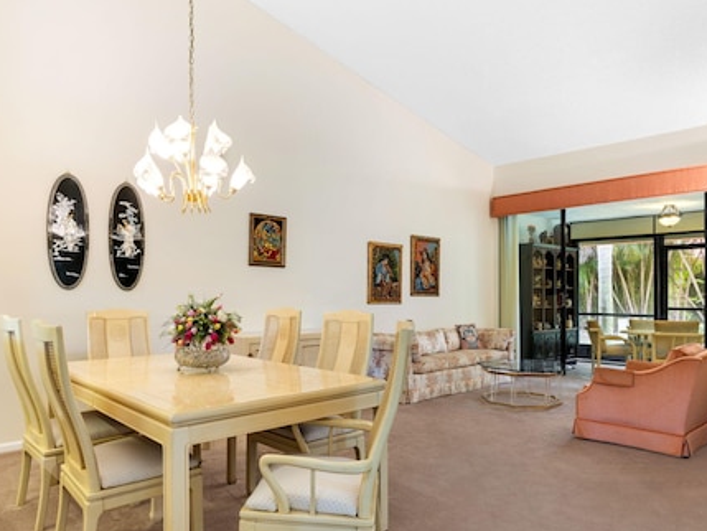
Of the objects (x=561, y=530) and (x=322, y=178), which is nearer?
(x=561, y=530)

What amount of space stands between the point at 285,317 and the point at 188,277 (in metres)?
1.43

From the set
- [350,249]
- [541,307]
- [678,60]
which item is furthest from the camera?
[541,307]

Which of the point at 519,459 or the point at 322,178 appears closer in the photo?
the point at 519,459

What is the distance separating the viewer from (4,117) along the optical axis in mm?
3919

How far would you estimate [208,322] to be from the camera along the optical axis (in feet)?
9.50

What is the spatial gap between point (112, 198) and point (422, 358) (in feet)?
11.8

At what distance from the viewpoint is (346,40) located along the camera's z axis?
5.78 m

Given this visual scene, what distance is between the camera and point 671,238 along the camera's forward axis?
27.7 feet

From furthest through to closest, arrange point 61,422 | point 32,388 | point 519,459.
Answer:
point 519,459, point 32,388, point 61,422

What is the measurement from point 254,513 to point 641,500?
2428 mm

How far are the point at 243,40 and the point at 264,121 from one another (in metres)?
0.78

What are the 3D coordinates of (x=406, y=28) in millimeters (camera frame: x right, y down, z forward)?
(490, -2256, 5379)

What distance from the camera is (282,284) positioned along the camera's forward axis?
18.4 feet

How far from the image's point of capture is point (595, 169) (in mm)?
7137

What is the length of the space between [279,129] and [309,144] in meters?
0.40

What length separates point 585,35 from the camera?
5045 mm

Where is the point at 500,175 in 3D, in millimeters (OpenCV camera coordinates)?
(2120, -1297, 8166)

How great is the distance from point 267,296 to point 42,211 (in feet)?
7.22

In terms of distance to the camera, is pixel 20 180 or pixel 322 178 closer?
pixel 20 180

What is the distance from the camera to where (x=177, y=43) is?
4.87 meters

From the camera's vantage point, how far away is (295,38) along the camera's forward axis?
583 cm

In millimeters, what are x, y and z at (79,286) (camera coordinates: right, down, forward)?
(-2200, 166, 4221)
